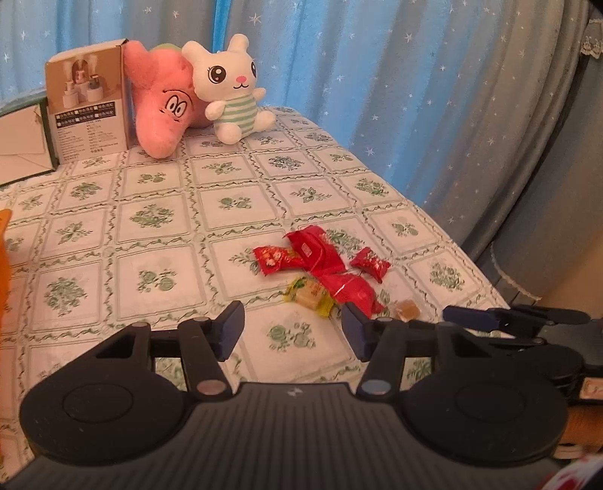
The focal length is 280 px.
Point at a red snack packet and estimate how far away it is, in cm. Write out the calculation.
Pixel: (365, 261)
Opposite edges: (356, 254), (385, 272)
Size in pixels = √((385 - 356)² + (272 - 254)²) = 34 px
Actual size ≈ 3.6 cm
Distance = focal length · actual size / size in pixels = 280 · 3.6 / 34 = 29.6 cm
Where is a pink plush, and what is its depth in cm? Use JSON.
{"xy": [168, 106], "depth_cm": 38.1}
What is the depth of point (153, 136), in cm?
35.4
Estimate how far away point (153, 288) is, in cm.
22.9
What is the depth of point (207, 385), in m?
0.060
